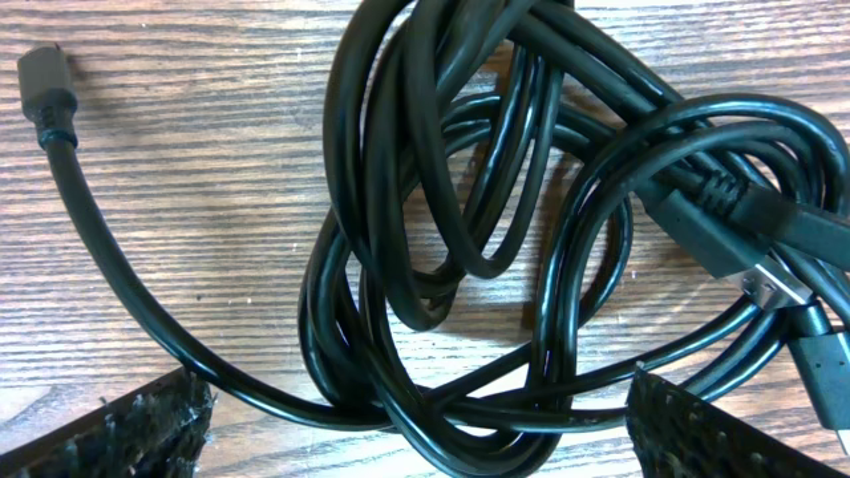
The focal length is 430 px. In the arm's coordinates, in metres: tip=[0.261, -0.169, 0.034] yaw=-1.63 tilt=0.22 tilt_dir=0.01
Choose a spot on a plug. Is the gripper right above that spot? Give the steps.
Plug: at (48, 97)
Where the gripper would land: (422, 392)
Error right in the image: about -0.091 m
Error up in the image: about 0.063 m
Image right, in the arm's axes = (cos(yaw), sin(yaw)) = (cos(-1.63), sin(-1.63)) = (-0.059, -0.998)
Image up, in the arm's axes = (-sin(yaw), cos(yaw)) = (0.998, -0.059)
Move = error right * image right + error up * image up = -0.091 * (-0.059, -0.998) + 0.063 * (0.998, -0.059) = (0.068, 0.087) m
Target = tip + move = (0.261, -0.169) + (0.068, 0.087) = (0.329, -0.082) m
Length of the move = sqrt(0.068^2 + 0.087^2) = 0.110 m
Lined up (within 0.02 m)? 0.110 >= 0.02, so no
